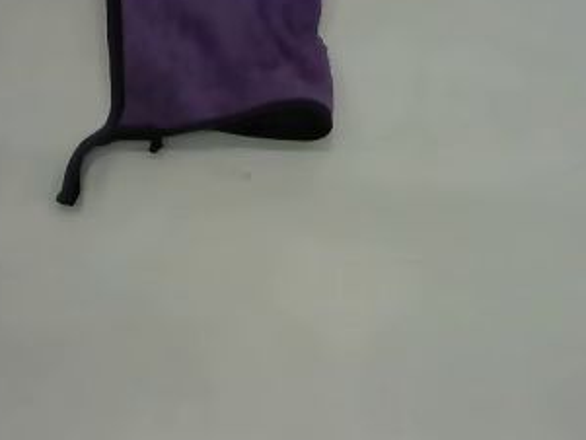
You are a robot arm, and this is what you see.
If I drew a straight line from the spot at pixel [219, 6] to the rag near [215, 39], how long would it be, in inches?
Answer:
0.8 in
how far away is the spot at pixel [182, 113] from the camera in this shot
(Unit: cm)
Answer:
55.8 cm
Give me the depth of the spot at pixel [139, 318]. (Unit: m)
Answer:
0.517 m
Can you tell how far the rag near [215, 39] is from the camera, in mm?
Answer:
579 mm
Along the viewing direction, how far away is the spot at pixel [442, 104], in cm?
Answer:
58.0 cm
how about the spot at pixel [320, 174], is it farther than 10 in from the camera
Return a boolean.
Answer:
true
